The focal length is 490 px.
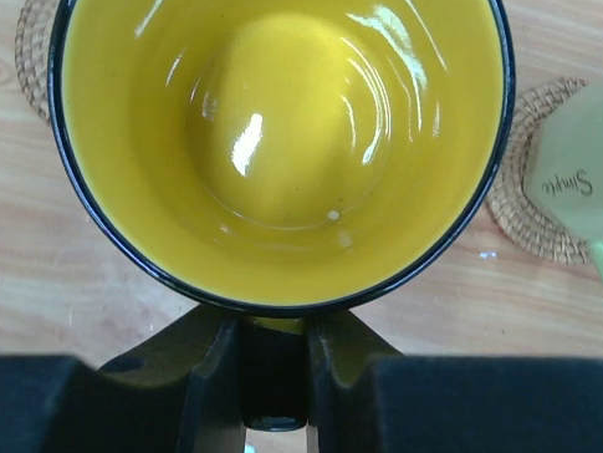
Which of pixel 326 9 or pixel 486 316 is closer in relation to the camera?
pixel 326 9

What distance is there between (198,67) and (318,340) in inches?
3.14

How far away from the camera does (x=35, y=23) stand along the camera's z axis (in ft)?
0.79

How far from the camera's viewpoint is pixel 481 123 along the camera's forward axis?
100mm

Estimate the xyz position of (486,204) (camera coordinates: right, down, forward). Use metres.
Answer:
(0.099, -0.012, 0.258)

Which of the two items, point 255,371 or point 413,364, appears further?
point 255,371

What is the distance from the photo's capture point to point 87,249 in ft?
0.80

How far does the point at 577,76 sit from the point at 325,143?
0.683ft

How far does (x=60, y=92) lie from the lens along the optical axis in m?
0.09

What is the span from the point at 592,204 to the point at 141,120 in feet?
0.57

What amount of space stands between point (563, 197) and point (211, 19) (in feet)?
0.55

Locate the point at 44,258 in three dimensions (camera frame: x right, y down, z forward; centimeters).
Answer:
(-12.9, 1.6, 24.1)

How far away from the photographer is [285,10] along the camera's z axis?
0.12 meters

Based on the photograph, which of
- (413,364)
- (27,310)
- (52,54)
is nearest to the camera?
(413,364)

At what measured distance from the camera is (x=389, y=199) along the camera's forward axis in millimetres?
126

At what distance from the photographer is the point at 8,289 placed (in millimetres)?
239

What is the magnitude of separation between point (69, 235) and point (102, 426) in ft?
0.77

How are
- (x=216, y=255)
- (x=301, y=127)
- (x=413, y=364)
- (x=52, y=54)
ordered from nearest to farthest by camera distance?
1. (x=413, y=364)
2. (x=52, y=54)
3. (x=216, y=255)
4. (x=301, y=127)

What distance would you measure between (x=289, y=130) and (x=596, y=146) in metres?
0.12

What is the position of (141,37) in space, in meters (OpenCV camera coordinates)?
(-0.036, -0.042, 0.106)

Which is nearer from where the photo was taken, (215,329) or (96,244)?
(215,329)

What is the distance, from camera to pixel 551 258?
0.25 m

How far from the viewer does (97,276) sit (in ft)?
0.80
